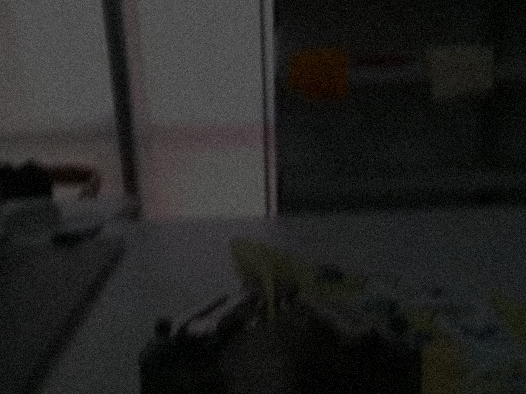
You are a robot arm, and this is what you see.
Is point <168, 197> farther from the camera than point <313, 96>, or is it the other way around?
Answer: Point <168, 197>
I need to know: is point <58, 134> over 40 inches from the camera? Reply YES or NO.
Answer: YES
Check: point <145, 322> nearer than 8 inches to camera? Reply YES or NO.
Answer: NO
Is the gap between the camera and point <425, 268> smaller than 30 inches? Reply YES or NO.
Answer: YES
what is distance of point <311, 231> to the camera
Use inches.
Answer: Approximately 22.0 inches
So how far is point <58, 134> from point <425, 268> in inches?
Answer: Approximately 72.0 inches
